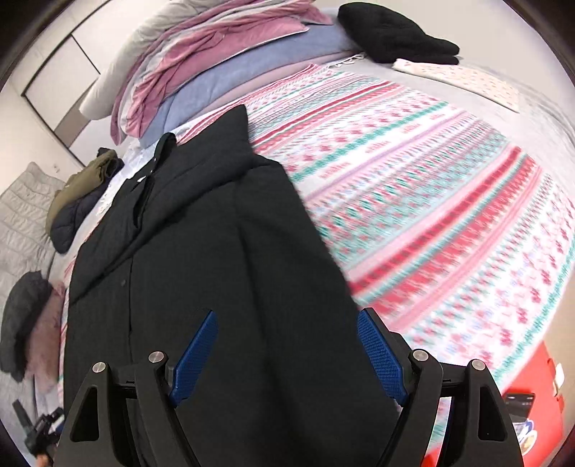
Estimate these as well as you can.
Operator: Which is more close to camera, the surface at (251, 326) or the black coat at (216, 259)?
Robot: surface at (251, 326)
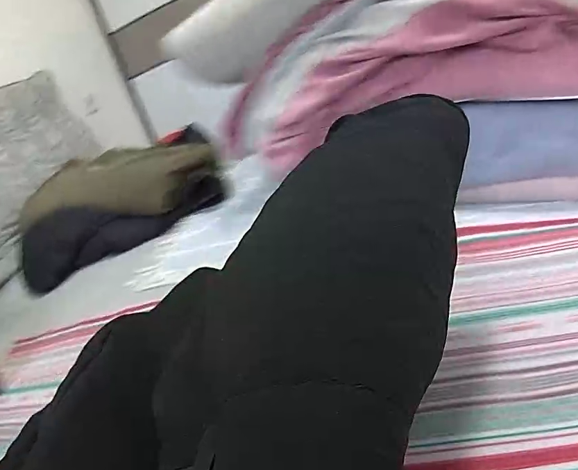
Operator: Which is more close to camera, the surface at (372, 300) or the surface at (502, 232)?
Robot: surface at (372, 300)
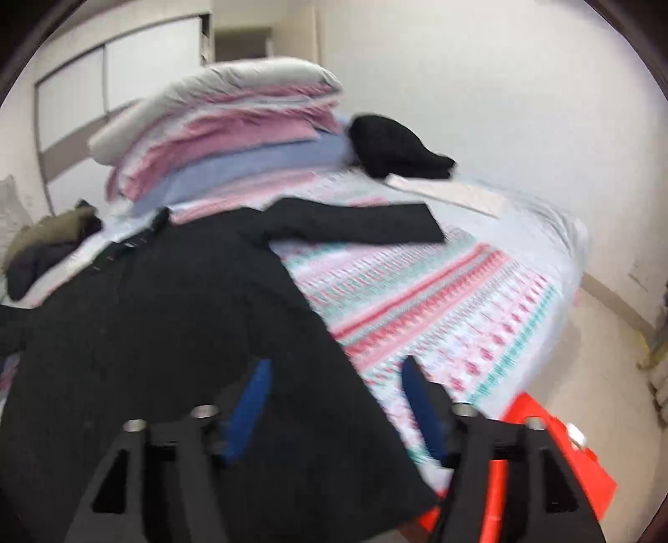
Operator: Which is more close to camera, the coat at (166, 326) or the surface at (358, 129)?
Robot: coat at (166, 326)
